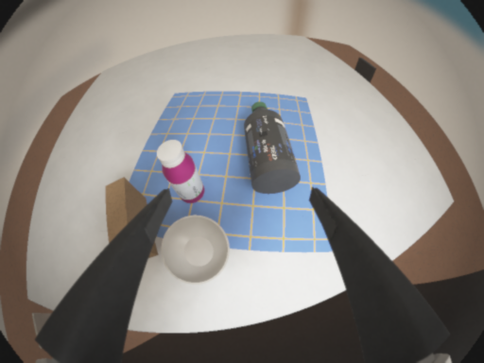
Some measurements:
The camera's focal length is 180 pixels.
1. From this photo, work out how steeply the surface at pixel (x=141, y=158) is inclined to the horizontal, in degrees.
1°.
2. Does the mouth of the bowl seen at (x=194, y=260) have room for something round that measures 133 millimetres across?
No.
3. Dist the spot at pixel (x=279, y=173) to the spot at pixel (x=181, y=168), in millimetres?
118 millimetres.
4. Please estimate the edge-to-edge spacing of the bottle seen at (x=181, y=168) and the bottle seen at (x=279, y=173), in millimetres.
70 millimetres.
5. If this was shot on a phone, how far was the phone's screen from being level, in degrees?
29°.
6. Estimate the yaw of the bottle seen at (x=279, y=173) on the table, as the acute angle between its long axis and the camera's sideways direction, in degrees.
85°.
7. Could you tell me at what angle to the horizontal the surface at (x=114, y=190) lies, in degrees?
0°.
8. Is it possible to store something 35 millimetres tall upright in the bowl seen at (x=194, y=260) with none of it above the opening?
No.
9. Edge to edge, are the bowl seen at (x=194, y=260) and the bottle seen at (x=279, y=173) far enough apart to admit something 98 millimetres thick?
No.
